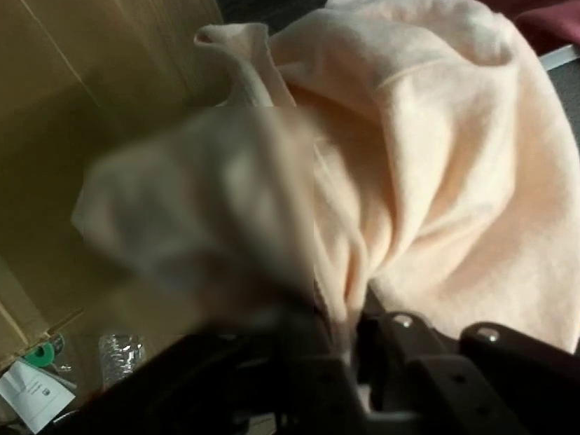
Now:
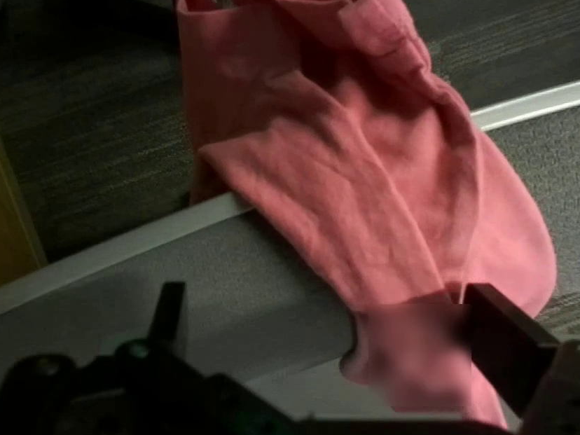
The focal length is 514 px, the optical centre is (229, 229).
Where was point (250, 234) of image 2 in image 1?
out of view
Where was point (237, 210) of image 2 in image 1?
[575, 55]
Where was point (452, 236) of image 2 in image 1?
out of view
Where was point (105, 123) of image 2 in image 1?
[259, 20]
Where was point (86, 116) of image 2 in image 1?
[241, 14]
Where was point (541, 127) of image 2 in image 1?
out of view
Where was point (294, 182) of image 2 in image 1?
out of view
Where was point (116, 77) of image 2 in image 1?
out of view
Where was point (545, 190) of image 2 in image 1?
out of view
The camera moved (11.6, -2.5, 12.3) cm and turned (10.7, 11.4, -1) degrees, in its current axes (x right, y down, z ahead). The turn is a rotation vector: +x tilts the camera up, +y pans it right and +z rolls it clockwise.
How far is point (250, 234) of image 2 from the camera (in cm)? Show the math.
Match in image 1: out of view, so can't triangulate
Depth ≈ 17.7 cm
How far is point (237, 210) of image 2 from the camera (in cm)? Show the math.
Match in image 1: (575, 55)
Lens distortion: small
Corrected for the turn = (575, 55) rotated by (-10.7, -11.4, 1) degrees = (434, 173)
Shift in x = 434 - 237 = 197 px
Pixels from centre = 434 - 229 = 205 px
Depth = (focal length × move right - pixels from centre × move ahead) / shift = (514 × 11.6 - 205 × 12.3) / 197 = (5962.4 - 2521.5) / 197 = 3440.9 / 197 = 17.5 cm
